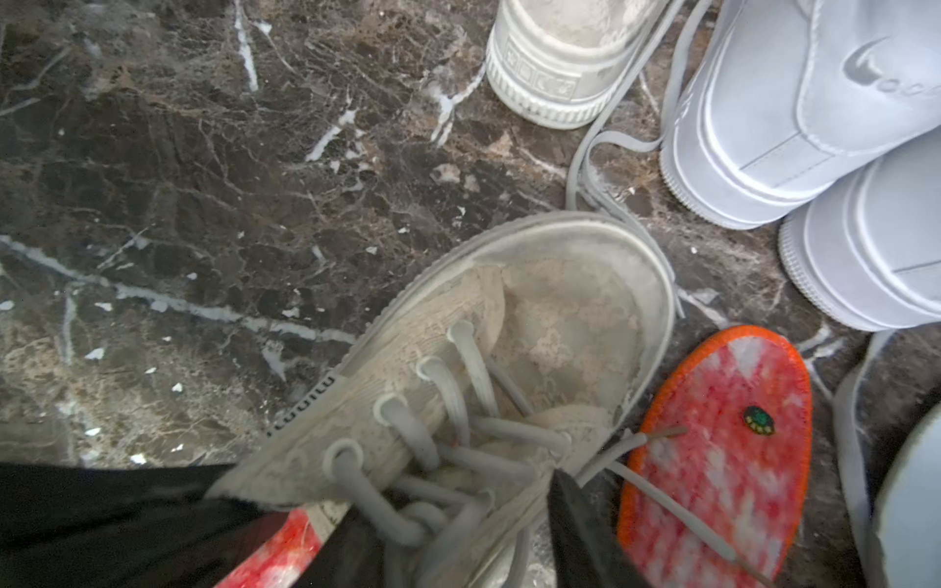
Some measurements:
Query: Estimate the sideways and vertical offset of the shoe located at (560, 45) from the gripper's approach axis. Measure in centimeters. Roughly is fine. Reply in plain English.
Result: Aligning the claw with the shoe located at (560, 45) in the gripper's frame takes 4 centimeters right and 12 centimeters up.
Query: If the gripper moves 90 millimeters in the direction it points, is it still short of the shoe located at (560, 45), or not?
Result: Yes
